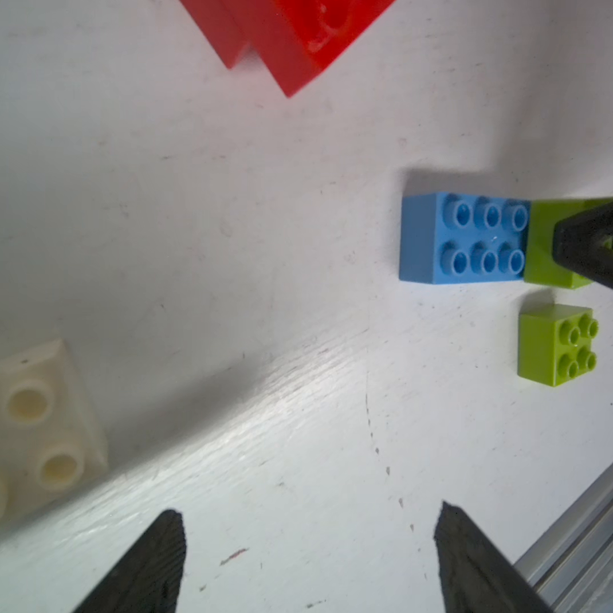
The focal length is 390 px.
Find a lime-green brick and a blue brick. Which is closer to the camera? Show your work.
Lime-green brick: pixel (558, 330), depth: about 18.6 cm
Blue brick: pixel (463, 235), depth: about 14.6 cm
Depths: 14.6 < 18.6
Answer: blue brick
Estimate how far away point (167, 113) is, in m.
0.108
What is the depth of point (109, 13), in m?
0.099
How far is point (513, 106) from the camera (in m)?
0.170
